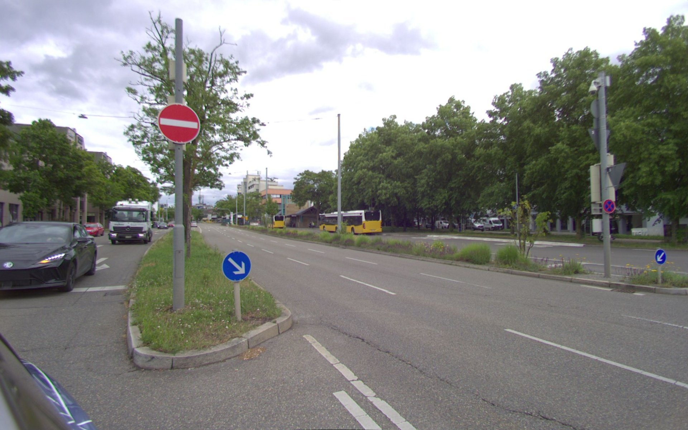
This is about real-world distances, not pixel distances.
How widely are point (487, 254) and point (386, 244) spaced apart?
765 centimetres

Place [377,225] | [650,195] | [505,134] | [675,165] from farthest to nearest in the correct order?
[377,225] → [505,134] → [650,195] → [675,165]

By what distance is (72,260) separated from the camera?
821cm

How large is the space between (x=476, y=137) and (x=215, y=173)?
27.3 m

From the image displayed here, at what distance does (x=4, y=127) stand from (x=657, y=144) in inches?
1445

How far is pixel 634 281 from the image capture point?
382 inches

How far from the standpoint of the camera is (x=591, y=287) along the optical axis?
400 inches

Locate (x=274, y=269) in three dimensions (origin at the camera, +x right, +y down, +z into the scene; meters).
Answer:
(-2.30, 1.93, 12.80)

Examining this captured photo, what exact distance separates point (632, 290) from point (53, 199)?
154ft

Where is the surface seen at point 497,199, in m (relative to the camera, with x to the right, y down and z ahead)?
(15.24, -1.37, 34.38)

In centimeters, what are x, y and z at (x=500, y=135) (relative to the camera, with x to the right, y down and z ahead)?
(1637, -771, 3626)

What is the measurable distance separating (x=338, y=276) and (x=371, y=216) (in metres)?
32.4

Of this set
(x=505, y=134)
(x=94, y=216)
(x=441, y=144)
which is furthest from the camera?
(x=94, y=216)

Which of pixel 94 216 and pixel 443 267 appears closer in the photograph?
pixel 443 267

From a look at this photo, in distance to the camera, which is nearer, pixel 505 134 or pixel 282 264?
pixel 282 264

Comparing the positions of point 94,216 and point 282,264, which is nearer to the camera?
point 282,264

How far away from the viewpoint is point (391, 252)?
20.2 metres

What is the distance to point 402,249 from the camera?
19.5 metres

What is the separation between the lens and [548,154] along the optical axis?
99.7 feet

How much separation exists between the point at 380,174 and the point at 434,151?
10.7 meters

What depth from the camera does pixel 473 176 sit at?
40.7m

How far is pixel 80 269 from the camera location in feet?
29.2

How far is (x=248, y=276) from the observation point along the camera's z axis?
429 inches
